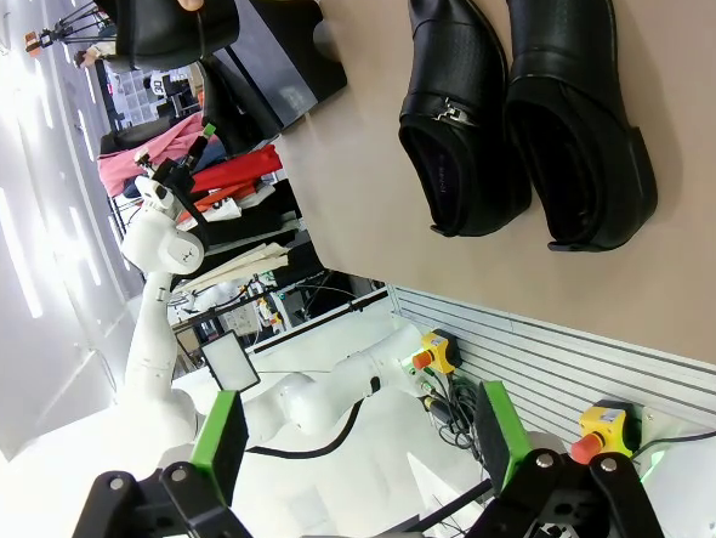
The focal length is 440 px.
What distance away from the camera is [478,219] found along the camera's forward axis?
392mm

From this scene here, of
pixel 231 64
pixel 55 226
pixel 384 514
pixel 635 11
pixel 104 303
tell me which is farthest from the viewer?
pixel 104 303

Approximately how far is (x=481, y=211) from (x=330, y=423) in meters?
0.773

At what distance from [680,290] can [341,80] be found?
1.844ft

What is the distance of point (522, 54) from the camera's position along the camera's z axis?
26.5 centimetres

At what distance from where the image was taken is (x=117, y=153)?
1.968m

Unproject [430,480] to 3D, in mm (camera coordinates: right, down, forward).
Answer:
(224, 653, 1247)

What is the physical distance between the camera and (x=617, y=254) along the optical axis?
34.6cm

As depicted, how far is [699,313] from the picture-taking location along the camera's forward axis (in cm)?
28.0

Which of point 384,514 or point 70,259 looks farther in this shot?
point 70,259

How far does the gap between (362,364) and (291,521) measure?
0.790m

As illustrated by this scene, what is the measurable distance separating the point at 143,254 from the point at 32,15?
6309 mm

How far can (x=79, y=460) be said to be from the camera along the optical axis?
1.636m

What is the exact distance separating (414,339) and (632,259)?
80.9 cm

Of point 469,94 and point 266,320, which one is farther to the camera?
point 266,320

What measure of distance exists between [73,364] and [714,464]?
3.972 meters

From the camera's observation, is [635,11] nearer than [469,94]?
Yes

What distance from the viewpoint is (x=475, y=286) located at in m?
0.581

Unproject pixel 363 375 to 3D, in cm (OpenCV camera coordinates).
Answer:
(1.4, 26.5, 107.5)

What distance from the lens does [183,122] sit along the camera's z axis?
202.1 centimetres

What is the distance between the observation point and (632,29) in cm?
24.0

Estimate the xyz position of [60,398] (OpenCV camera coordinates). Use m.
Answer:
(-2.190, 0.956, 2.626)

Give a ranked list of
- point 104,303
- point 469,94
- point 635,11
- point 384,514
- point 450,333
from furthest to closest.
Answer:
point 104,303 → point 384,514 → point 450,333 → point 469,94 → point 635,11
